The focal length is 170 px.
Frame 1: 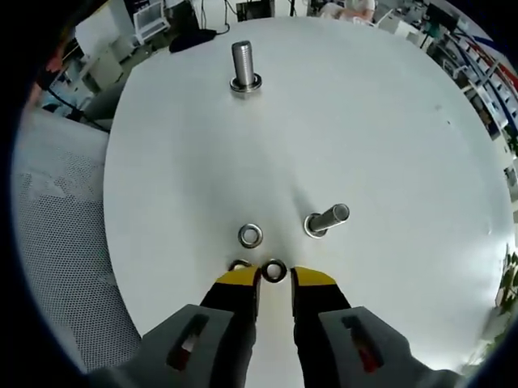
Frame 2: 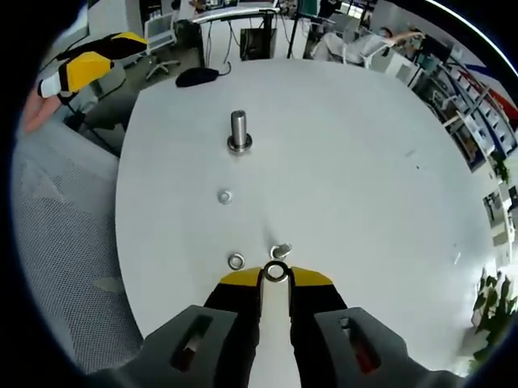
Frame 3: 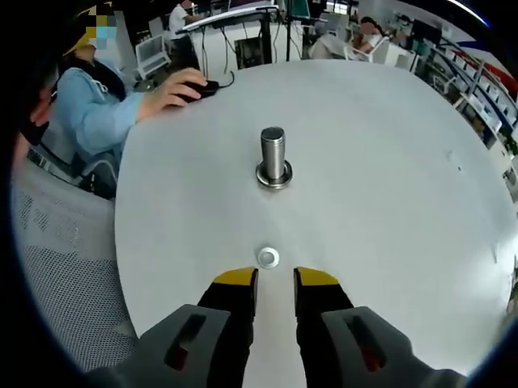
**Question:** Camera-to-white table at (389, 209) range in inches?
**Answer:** 6.4 inches

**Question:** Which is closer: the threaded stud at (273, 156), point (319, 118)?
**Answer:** The threaded stud at (273, 156)

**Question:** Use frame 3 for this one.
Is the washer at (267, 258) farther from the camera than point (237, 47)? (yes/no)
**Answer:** No

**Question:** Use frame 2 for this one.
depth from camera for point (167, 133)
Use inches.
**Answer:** 10.1 inches

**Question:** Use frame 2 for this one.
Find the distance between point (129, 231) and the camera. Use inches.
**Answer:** 7.1 inches

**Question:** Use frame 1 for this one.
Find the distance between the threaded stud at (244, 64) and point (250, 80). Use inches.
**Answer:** 0.9 inches

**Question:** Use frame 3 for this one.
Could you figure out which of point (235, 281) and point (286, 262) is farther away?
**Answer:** Point (286, 262)

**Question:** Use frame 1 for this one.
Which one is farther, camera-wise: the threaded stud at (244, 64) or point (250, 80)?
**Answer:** Point (250, 80)

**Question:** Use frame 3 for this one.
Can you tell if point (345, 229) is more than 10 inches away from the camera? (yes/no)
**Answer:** No

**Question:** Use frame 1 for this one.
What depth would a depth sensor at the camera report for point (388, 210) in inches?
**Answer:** 5.4 inches

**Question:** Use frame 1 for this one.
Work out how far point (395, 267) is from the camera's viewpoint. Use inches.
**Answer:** 4.7 inches

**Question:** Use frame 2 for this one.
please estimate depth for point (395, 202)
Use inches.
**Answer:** 9.5 inches

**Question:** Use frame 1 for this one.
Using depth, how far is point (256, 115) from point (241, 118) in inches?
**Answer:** 0.7 inches

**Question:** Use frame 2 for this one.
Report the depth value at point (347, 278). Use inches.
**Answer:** 7.3 inches

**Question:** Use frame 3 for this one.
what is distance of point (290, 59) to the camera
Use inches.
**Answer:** 64.5 inches

